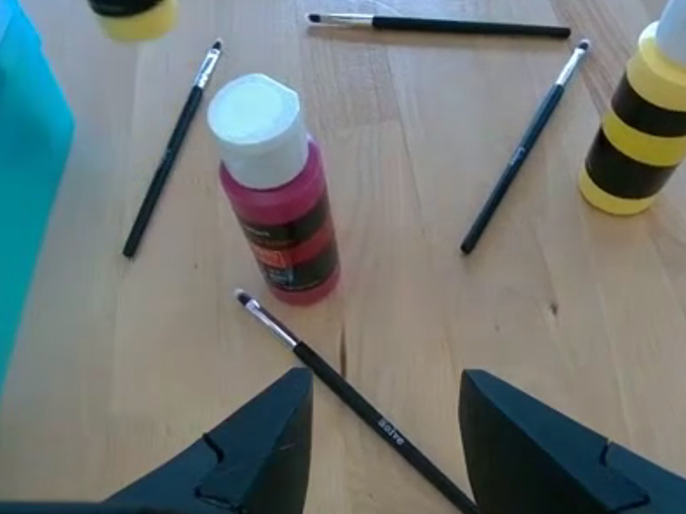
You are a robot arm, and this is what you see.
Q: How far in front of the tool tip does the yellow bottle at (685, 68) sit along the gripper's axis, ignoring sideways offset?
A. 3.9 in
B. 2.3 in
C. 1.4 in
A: A
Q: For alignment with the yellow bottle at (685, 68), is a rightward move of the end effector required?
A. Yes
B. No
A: A
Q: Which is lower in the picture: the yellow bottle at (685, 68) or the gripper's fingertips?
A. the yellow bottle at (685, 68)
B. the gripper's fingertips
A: B
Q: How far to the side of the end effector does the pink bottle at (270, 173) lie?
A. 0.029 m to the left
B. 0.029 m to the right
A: A
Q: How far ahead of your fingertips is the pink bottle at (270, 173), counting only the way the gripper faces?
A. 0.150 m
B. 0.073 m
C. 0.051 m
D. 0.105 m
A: B
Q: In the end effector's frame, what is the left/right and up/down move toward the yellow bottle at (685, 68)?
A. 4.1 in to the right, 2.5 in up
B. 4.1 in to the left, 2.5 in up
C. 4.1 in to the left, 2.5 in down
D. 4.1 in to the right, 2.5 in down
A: A
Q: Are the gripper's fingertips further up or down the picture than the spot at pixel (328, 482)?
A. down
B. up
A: B
